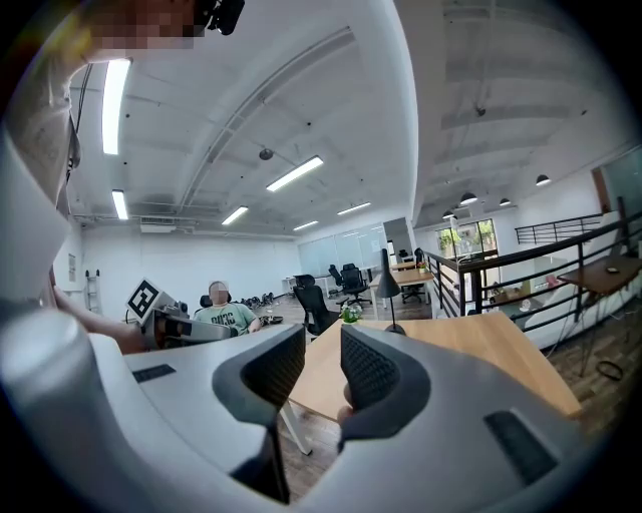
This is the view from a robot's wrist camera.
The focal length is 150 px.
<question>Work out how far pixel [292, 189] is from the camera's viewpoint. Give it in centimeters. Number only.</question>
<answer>455.7</answer>
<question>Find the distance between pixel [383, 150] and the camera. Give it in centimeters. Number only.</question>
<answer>318.2</answer>
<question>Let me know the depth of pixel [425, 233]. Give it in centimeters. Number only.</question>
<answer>538.9</answer>
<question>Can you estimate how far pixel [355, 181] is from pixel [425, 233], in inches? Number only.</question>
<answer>139.2</answer>
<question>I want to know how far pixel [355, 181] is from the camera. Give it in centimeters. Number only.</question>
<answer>469.2</answer>
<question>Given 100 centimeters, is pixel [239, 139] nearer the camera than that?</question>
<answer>No</answer>
